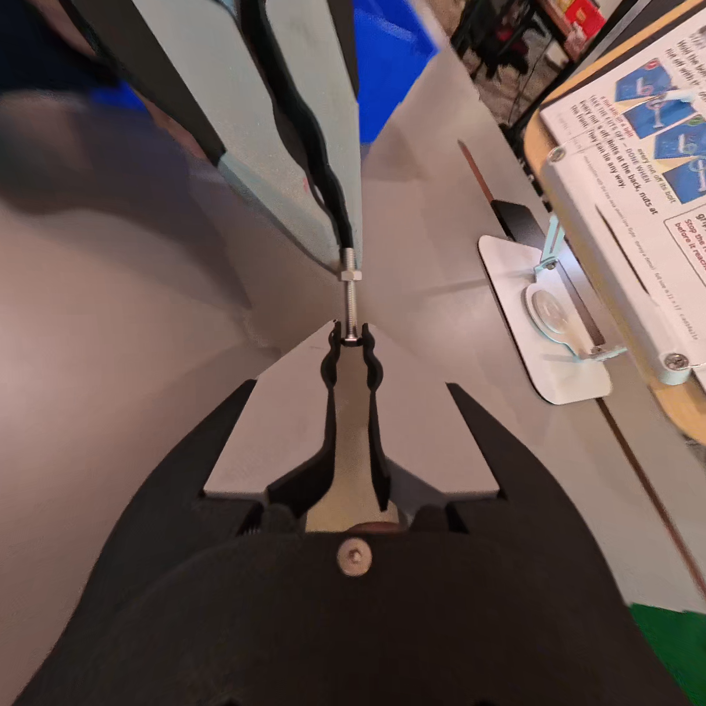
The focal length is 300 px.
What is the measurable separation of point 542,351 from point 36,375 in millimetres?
428

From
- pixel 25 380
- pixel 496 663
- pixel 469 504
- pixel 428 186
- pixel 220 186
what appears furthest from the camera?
pixel 428 186

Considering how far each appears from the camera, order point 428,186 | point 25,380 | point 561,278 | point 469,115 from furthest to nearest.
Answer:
point 469,115 → point 561,278 → point 428,186 → point 25,380

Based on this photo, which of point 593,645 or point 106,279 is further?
point 106,279

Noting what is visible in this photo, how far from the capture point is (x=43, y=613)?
11.9cm

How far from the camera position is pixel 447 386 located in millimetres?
94

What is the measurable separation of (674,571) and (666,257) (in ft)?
1.055

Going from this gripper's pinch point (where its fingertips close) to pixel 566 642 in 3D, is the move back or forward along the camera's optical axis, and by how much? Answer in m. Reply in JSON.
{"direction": "back", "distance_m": 0.112}

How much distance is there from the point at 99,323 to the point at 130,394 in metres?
0.044

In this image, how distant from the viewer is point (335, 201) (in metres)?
0.125

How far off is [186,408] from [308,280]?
0.129 meters

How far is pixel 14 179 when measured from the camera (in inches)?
6.76

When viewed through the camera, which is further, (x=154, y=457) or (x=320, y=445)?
(x=154, y=457)

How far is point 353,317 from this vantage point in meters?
0.136

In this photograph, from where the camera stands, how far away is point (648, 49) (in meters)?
0.243

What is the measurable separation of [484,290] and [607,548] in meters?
0.277

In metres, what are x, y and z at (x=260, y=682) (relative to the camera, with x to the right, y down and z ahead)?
(-0.012, 0.042, 0.038)

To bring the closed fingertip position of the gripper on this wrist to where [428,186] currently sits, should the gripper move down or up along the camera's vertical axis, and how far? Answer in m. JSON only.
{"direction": "up", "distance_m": 0.200}

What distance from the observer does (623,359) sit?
17.48 inches

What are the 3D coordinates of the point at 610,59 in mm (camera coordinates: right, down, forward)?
(224, -255, 257)

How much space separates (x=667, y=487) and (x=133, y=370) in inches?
22.18

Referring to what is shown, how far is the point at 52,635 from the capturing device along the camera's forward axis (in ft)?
0.386

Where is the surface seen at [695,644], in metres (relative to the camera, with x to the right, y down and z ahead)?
(0.175, 0.149, 0.151)

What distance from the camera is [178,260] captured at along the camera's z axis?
0.198 metres

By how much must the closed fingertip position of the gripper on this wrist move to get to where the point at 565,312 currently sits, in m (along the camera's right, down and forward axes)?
(0.282, -0.039, 0.239)

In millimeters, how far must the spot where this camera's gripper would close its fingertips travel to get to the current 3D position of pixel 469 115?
608

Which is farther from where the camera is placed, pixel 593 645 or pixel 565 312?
pixel 565 312
